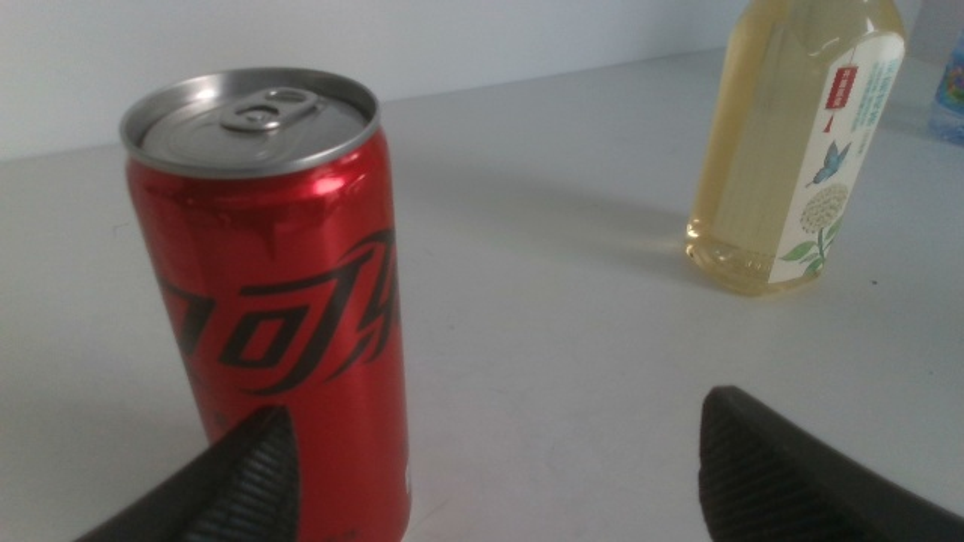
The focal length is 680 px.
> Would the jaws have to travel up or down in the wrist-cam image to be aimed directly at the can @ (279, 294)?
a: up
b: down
a
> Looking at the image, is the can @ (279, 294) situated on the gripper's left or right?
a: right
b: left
b
